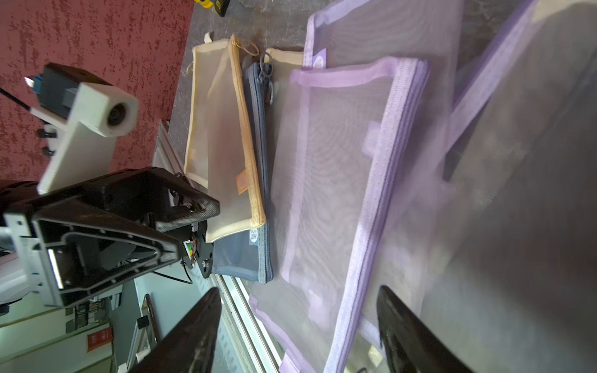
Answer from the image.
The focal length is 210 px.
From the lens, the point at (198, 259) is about 15 inches away.
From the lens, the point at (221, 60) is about 11 inches away.
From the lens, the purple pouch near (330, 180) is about 6 inches away.
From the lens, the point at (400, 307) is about 3 inches away.
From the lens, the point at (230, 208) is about 10 inches away.
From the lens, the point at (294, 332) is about 7 inches away.
